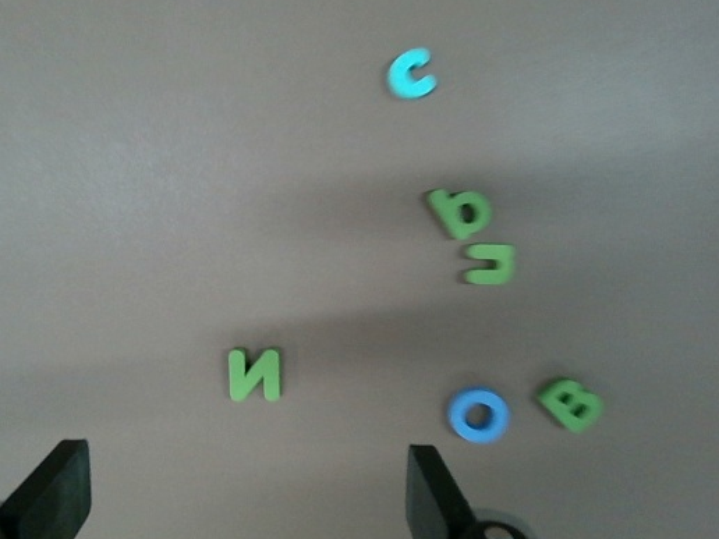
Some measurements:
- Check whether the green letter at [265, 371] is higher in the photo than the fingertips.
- Yes.
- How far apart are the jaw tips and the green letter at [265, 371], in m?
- Roughly 0.171 m.
